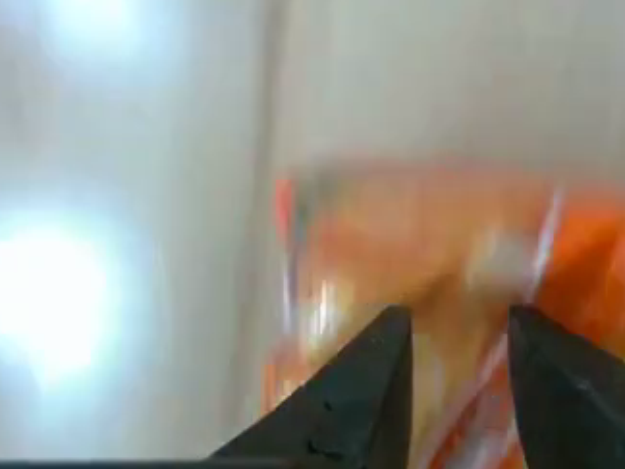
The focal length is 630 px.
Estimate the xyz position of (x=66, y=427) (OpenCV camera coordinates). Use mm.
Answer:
(-73, 58, 202)

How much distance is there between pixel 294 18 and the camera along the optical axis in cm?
14.2

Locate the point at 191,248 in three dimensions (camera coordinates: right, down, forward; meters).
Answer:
(-0.030, 0.003, 0.167)

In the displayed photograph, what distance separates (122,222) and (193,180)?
1.09 inches

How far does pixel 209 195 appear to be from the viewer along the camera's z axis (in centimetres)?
16.2

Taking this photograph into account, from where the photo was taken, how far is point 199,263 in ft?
0.545

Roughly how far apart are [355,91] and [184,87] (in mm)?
48

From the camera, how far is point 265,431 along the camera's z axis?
0.066 metres

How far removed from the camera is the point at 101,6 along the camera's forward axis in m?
0.170

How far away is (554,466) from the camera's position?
79 millimetres

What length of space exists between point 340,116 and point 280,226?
0.100 feet

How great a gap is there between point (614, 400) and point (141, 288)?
5.37 inches

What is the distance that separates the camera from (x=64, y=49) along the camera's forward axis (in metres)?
0.179

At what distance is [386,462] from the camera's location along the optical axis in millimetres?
72

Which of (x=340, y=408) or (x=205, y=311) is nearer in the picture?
(x=340, y=408)

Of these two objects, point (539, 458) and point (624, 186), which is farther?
point (624, 186)

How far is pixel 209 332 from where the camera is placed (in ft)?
0.552

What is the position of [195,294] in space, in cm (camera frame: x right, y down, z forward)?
(-3.0, 1.5, 16.9)

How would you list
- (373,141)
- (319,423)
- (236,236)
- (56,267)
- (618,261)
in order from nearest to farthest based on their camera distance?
1. (319,423)
2. (618,261)
3. (373,141)
4. (236,236)
5. (56,267)

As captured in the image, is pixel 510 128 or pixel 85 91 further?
pixel 85 91

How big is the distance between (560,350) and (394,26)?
3.10 inches

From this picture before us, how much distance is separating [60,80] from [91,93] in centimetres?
1.2

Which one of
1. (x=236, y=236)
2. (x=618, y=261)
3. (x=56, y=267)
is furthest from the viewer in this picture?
(x=56, y=267)
